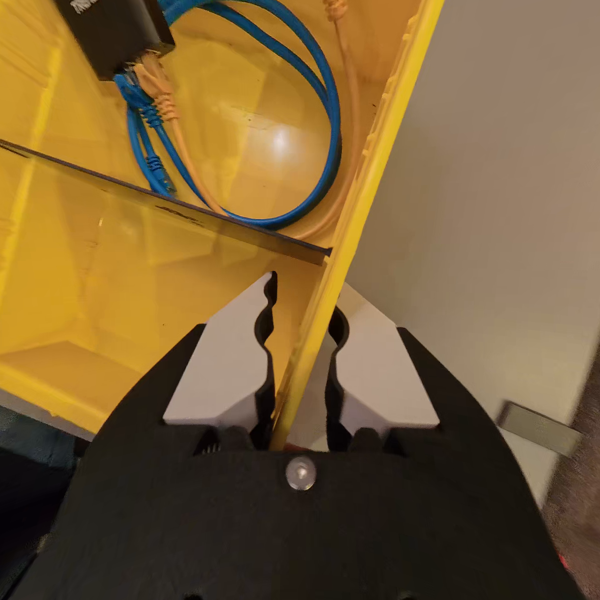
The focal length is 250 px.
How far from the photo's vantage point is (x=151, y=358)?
0.667ft

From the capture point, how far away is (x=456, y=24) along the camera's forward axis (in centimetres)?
16.6

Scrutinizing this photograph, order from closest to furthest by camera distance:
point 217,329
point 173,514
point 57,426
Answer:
point 173,514
point 217,329
point 57,426

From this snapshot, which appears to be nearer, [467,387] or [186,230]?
[467,387]

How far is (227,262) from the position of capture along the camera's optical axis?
190 millimetres

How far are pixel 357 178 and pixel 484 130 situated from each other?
11.8 centimetres

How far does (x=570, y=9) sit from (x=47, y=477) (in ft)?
2.247

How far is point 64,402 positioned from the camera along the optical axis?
163 mm

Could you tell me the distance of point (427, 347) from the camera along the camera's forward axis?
0.175 m

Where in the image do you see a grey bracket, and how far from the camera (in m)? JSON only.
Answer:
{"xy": [535, 428], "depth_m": 0.165}

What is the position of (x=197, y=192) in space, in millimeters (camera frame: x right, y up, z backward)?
(-73, 77, -178)

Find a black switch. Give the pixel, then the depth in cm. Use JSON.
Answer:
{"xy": [113, 35], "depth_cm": 14.4}

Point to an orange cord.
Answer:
[182, 146]

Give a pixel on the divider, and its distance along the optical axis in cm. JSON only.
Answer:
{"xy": [162, 198], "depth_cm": 13.2}

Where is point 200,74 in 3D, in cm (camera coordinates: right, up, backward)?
(-7.3, 16.5, -18.5)

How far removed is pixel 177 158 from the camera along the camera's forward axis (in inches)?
6.74

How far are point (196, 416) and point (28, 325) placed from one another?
0.693 feet

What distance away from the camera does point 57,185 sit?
0.573ft

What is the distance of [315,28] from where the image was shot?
0.526 feet

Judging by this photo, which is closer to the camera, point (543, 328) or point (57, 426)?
point (543, 328)

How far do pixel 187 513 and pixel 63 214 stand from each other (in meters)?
0.228
